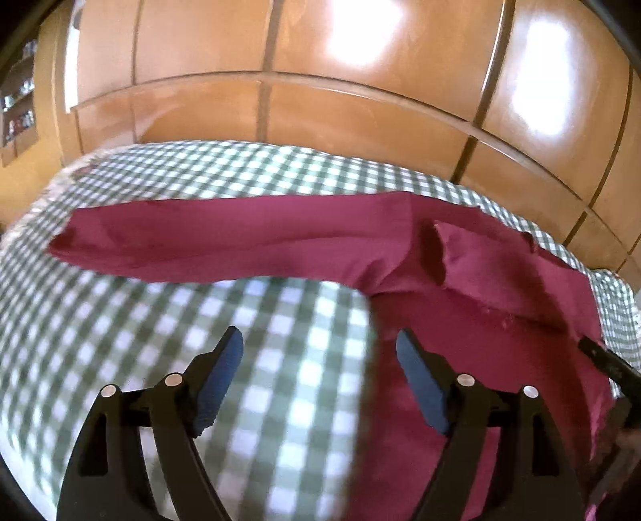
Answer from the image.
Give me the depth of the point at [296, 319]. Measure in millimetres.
186 mm
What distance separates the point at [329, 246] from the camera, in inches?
8.6 in
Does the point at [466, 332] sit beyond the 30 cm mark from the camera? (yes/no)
no
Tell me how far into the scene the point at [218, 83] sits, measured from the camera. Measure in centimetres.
35.1 cm
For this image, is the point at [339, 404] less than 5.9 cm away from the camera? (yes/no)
no
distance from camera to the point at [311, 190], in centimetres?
31.4 cm
